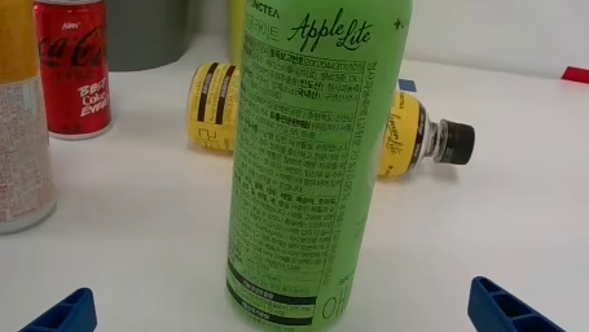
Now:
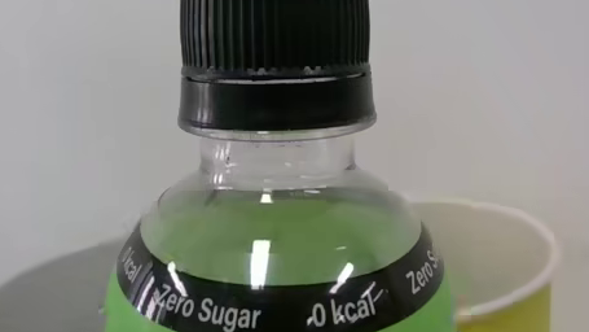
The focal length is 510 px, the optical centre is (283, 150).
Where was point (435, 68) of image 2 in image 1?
out of view
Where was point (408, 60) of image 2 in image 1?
out of view
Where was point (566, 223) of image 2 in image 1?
out of view
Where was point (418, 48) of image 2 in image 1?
out of view
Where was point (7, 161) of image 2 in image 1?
out of view
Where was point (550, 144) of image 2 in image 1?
out of view
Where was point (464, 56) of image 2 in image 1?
out of view
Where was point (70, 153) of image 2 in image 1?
out of view
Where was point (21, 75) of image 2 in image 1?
out of view
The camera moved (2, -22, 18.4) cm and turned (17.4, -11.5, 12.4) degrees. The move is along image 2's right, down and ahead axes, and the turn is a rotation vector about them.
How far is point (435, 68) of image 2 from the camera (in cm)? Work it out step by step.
Same point in image 1: out of view, so can't triangulate
Depth by eye ≈ 40.0 cm
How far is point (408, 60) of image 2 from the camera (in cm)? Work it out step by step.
Same point in image 1: out of view, so can't triangulate
Depth by eye ≈ 40.2 cm
